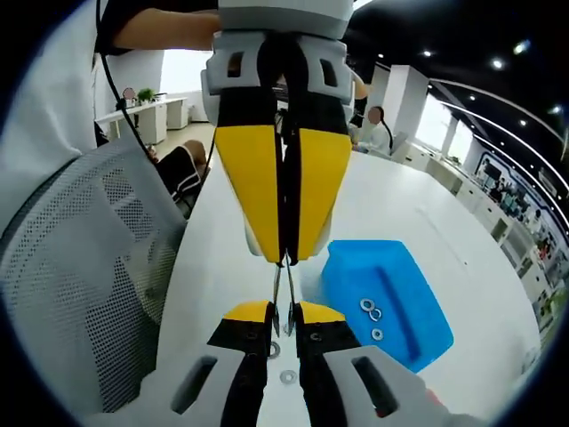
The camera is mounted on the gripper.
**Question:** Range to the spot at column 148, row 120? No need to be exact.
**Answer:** 224 cm

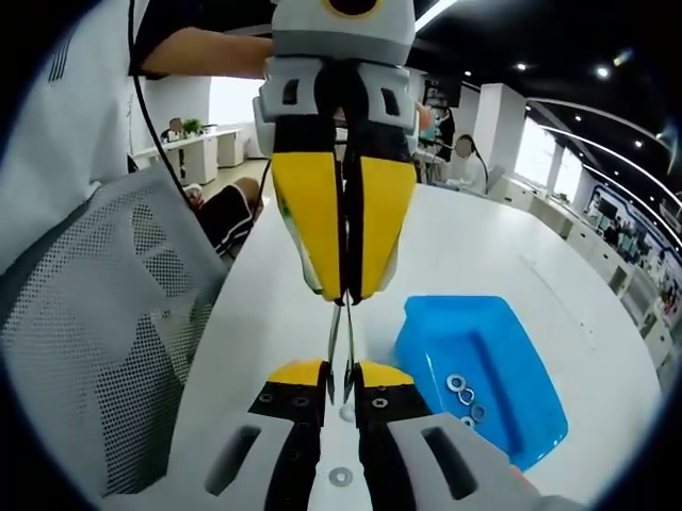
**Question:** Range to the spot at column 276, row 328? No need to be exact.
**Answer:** 20 cm

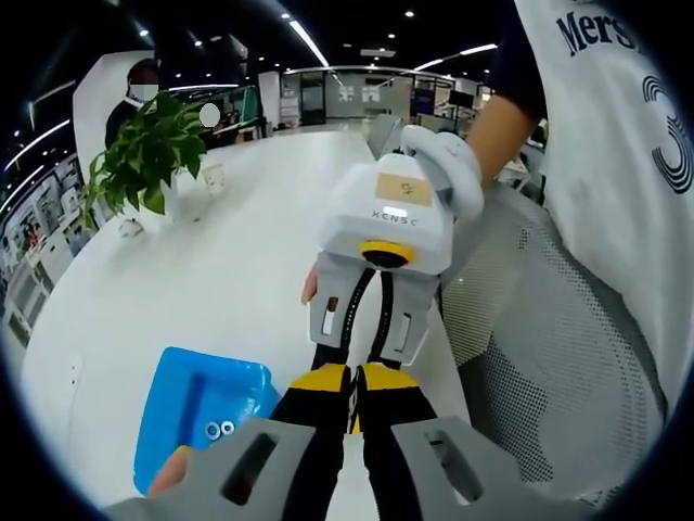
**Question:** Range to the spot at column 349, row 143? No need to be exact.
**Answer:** 104 cm

